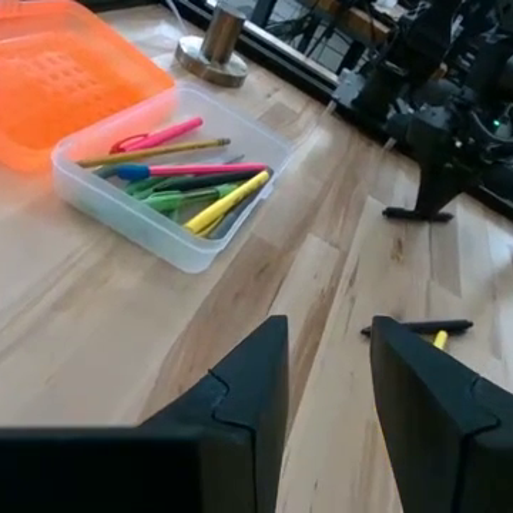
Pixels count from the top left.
<question>If the robot shifts sideways to the camera's right, does it go toward or away from the pink pen at (140, 141)? Format: JSON</question>
<answer>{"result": "away from"}</answer>
<question>Which sideways direction, left or right, would bring the gripper nearer to the green pen at (168, 200) as the camera sees it? Format: JSON</question>
<answer>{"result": "left"}</answer>
